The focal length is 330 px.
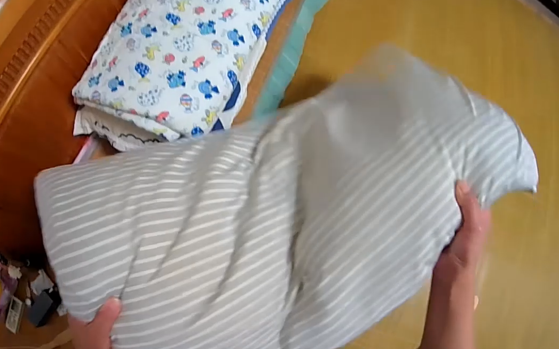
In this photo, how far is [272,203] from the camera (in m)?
0.425

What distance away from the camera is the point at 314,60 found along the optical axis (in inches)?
35.60

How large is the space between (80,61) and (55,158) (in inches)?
10.30

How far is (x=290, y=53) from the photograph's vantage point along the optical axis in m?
0.859

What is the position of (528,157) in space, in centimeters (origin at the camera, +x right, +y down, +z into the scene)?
(36.2, -1.2, 37.4)

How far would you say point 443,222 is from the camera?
0.328 m

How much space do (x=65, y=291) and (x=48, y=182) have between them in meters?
0.156

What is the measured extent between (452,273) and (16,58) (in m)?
0.792

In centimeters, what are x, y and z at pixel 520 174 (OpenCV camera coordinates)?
(30.4, 1.0, 33.1)

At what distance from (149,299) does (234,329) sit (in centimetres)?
10.0

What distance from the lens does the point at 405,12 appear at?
991 millimetres

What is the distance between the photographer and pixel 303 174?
448mm

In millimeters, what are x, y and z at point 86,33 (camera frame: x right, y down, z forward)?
(-433, -317, 602)

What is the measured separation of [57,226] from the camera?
1.047ft

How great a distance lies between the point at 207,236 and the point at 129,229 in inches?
3.57

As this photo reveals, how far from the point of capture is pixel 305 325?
0.357 meters

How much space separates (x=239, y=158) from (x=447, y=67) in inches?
35.27

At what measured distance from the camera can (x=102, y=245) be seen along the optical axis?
0.323m
